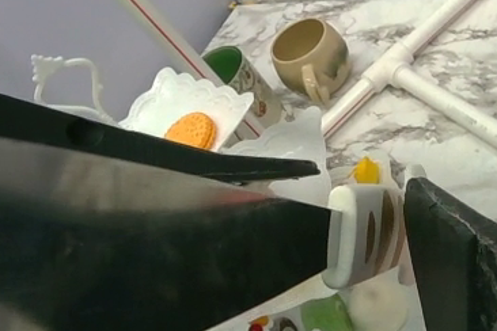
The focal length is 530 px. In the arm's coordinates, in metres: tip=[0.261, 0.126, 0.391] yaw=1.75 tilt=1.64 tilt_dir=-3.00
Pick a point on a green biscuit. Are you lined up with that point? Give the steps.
Green biscuit: pixel (327, 322)
Where the gripper would land, going straight down: below the picture
Error right in the picture ≈ -0.142 m
Error up in the picture ≈ 0.122 m
Picture right, in the arm's axes = (cos(yaw), sin(yaw)) = (cos(1.75), sin(1.75)) = (-0.178, 0.984)
Picture up, in the arm's axes = (-sin(yaw), cos(yaw)) = (-0.984, -0.178)
Move = error right * picture right + error up * picture up = -0.142 * (-0.178, 0.984) + 0.122 * (-0.984, -0.178) = (-0.095, -0.161) m
Goal = tip + move = (0.261, 0.126) + (-0.095, -0.161) = (0.166, -0.035) m
Distance to move = sqrt((-0.095)^2 + (-0.161)^2) = 0.187 m
Lined up (within 0.02 m)? 0.187 >= 0.02, so no
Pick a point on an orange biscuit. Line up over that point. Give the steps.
Orange biscuit: pixel (194, 129)
Where the gripper would land, going straight down: below the picture
Error right in the picture ≈ -0.138 m
Error up in the picture ≈ 0.184 m
Picture right, in the arm's axes = (cos(yaw), sin(yaw)) = (cos(1.75), sin(1.75)) = (-0.178, 0.984)
Picture up, in the arm's axes = (-sin(yaw), cos(yaw)) = (-0.984, -0.178)
Move = error right * picture right + error up * picture up = -0.138 * (-0.178, 0.984) + 0.184 * (-0.984, -0.178) = (-0.156, -0.169) m
Goal = tip + move = (0.261, 0.126) + (-0.156, -0.169) = (0.105, -0.043) m
Distance to move = sqrt((-0.156)^2 + (-0.169)^2) = 0.230 m
Lined up before moving (within 0.02 m)? 0.230 >= 0.02, so no
